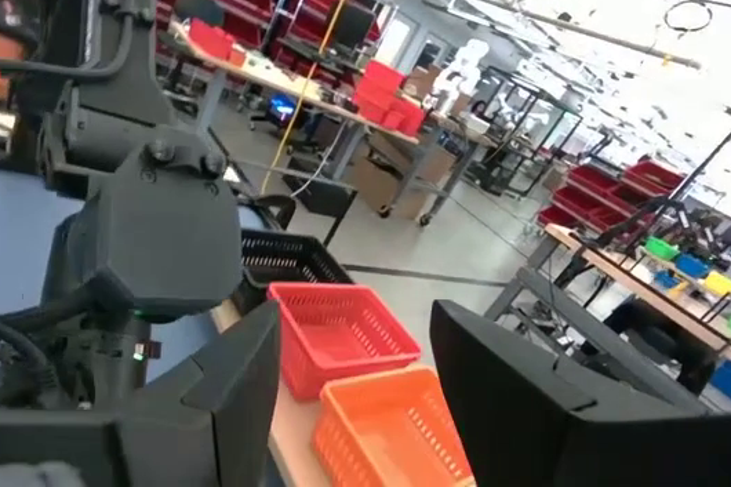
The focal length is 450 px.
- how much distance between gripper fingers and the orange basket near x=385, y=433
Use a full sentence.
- The separation between the fingertips and the orange basket near x=385, y=433 measures 362 millimetres.
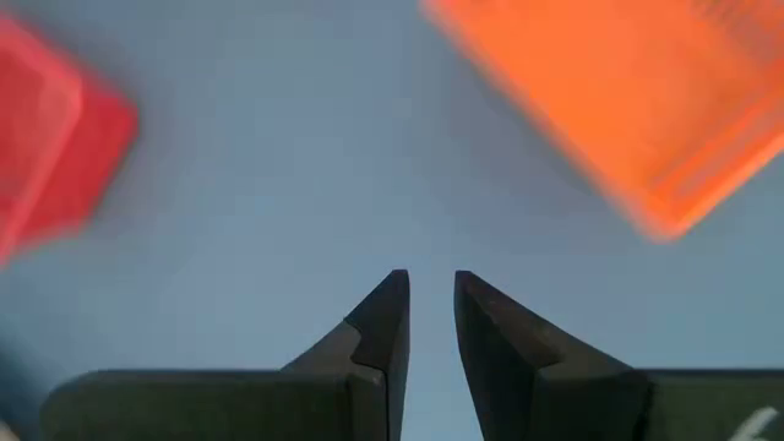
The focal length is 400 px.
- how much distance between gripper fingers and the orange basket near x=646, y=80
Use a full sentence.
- The separation between the fingertips and the orange basket near x=646, y=80 measures 188 millimetres.
